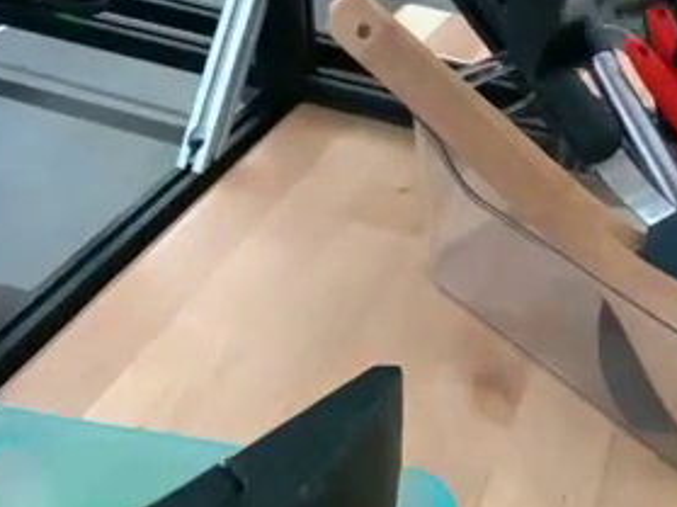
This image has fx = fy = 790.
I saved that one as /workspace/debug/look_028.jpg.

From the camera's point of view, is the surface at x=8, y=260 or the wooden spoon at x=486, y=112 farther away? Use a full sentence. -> Between the wooden spoon at x=486, y=112 and the surface at x=8, y=260, the greater distance from the camera belongs to the surface at x=8, y=260.
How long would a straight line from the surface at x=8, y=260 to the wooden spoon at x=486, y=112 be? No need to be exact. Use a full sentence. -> The 3D distance between the surface at x=8, y=260 and the wooden spoon at x=486, y=112 comes to 1556 mm.
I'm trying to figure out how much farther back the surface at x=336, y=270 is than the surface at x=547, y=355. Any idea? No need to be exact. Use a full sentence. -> The difference in camera distance, the surface at x=336, y=270 minus the surface at x=547, y=355, is 69 mm.
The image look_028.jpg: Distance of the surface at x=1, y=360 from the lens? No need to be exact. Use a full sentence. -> Relative to the camera, the surface at x=1, y=360 sits at a depth of 421 mm.
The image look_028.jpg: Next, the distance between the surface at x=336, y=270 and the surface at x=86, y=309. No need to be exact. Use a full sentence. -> The real-world distance between the surface at x=336, y=270 and the surface at x=86, y=309 is approximately 132 mm.
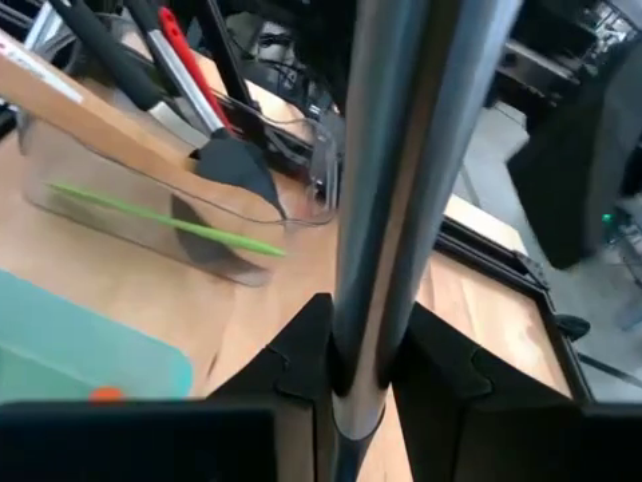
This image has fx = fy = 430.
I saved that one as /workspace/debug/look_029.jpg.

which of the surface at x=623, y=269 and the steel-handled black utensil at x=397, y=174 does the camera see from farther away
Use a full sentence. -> Between the surface at x=623, y=269 and the steel-handled black utensil at x=397, y=174, the greater distance from the camera belongs to the surface at x=623, y=269.
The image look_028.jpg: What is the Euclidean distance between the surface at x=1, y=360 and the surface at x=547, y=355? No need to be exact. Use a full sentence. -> Going straight from the surface at x=1, y=360 to the surface at x=547, y=355 covers 267 mm.
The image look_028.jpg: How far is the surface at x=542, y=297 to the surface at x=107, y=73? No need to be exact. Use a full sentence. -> From the surface at x=542, y=297 to the surface at x=107, y=73 it is 2106 mm.
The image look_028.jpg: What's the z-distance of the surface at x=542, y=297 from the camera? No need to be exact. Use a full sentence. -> The estimated depth of the surface at x=542, y=297 from the camera is 373 mm.
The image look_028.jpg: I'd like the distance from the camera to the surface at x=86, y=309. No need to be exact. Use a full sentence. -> Along the camera's viewing axis, the surface at x=86, y=309 is 452 mm out.
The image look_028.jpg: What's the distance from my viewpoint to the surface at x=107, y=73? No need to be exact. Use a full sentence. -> The estimated depth of the surface at x=107, y=73 from the camera is 2296 mm.
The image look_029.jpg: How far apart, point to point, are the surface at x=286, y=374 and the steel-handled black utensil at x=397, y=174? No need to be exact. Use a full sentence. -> The surface at x=286, y=374 and the steel-handled black utensil at x=397, y=174 are 34 mm apart.
